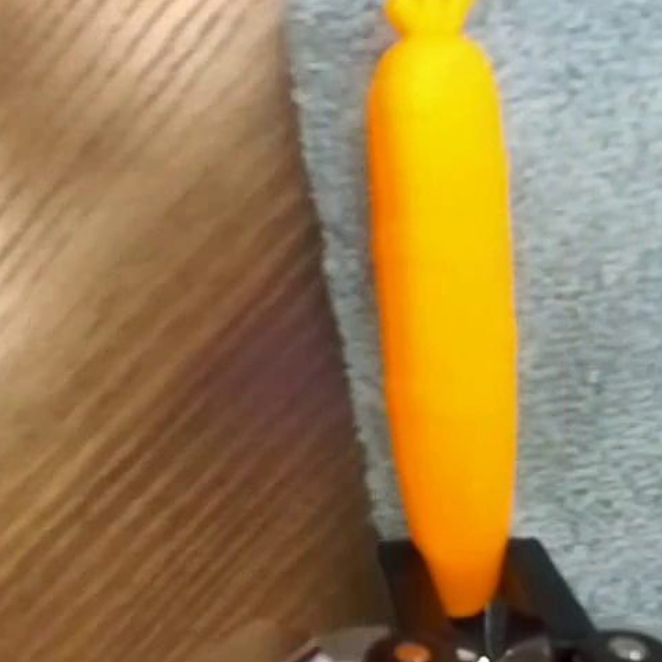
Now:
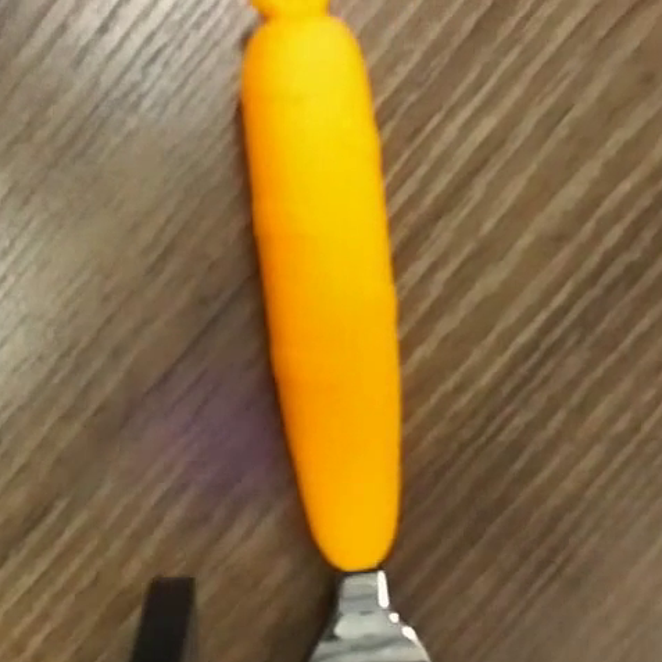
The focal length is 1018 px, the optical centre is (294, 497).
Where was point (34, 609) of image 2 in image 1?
out of view
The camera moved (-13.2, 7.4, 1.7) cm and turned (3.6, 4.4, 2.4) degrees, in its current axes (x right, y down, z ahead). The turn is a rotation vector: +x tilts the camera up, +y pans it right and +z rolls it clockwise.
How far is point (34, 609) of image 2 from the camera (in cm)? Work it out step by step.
In image 1: out of view, so can't triangulate
Depth by eye ≈ 17.7 cm
